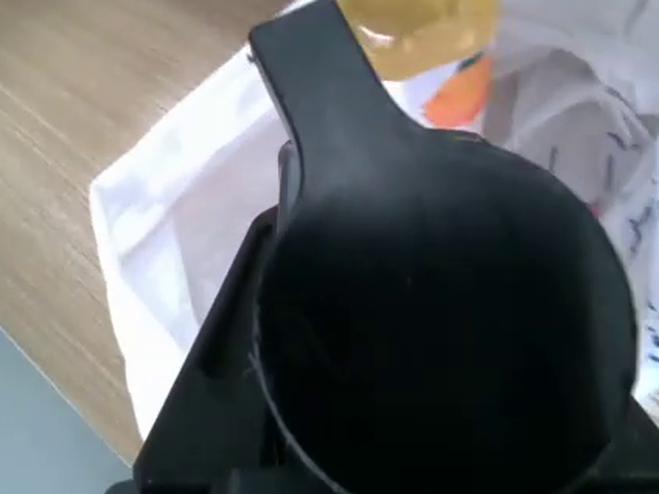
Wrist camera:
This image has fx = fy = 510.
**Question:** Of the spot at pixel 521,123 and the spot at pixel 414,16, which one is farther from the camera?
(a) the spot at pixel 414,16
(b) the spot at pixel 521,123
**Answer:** b

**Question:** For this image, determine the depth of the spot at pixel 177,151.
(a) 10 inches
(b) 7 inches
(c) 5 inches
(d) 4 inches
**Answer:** a

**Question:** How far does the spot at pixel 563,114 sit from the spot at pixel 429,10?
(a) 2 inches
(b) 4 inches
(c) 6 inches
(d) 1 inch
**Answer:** c

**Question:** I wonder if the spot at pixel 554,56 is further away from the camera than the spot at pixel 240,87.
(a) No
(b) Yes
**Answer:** b

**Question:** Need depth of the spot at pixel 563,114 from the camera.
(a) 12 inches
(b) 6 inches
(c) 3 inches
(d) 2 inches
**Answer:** a

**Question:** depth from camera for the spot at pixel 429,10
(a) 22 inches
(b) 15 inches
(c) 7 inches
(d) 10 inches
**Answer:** c

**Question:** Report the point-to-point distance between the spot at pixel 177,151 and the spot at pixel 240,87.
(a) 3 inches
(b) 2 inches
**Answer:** b

